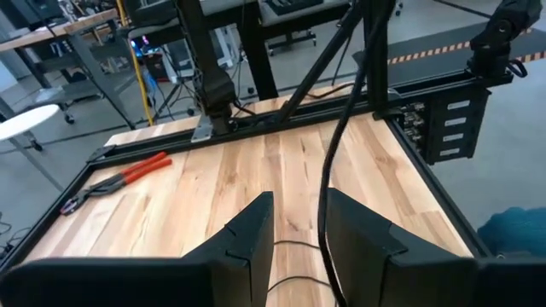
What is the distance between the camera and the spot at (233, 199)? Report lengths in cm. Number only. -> 52
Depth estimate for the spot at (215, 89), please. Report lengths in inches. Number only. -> 24
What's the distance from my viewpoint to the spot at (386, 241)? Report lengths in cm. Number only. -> 7
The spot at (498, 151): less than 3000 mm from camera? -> Yes.
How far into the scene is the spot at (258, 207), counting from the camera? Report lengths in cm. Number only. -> 9
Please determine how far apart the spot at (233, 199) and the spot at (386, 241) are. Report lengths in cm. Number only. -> 47
